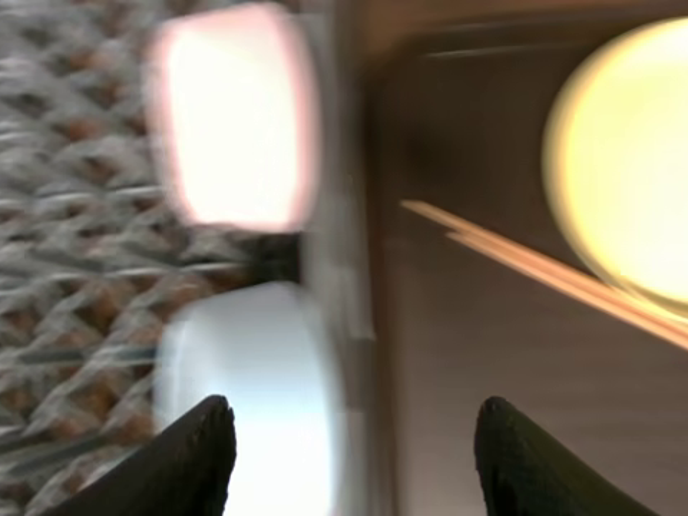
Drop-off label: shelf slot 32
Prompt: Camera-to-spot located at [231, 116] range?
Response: 19.3 cm

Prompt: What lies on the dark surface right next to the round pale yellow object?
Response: Two thin light-brown sticks

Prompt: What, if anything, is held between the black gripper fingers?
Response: Nothing

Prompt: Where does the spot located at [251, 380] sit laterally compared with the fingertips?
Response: 3.7 cm left

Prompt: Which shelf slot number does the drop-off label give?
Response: Slot 32

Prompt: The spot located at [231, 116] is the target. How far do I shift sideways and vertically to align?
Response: 4.8 cm left, then 4.0 cm up

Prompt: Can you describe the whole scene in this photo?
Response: The blurry view looks down on a woven or mesh-like grey surface on the left, with two bright white objects on it. On the right is a dark brown surface with a round pale yellow object and a pair of thin light-brown sticks. Two black gripper fingers reach in from the bottom edge.

